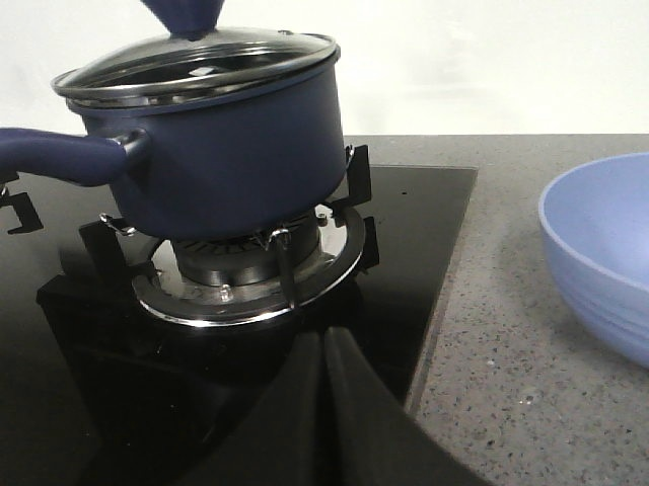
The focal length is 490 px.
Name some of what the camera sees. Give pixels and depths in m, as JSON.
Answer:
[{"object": "pot", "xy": [218, 152], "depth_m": 0.261}, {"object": "light-blue bowl", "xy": [603, 254], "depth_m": 0.303}]

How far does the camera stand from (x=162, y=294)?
1.123 feet

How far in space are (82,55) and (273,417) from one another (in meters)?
0.720

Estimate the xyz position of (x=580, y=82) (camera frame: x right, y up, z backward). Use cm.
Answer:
(25.4, 15.1, -50.5)

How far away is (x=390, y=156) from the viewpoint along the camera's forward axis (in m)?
0.537

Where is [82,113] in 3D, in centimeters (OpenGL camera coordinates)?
(-12.9, 6.2, -26.3)

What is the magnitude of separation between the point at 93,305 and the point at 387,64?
0.387 m

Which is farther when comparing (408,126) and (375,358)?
(408,126)

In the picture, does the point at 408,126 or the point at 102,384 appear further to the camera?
the point at 408,126

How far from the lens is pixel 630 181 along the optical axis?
29.5cm

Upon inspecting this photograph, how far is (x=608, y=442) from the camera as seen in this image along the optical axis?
219mm

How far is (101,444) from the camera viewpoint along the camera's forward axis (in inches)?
9.83

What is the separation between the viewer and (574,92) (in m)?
0.511

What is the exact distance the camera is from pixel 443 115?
22.10 inches

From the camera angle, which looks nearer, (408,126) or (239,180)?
(239,180)

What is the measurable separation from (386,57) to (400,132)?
87mm

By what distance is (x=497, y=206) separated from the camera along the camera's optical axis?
414mm

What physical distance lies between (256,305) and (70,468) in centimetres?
12.8
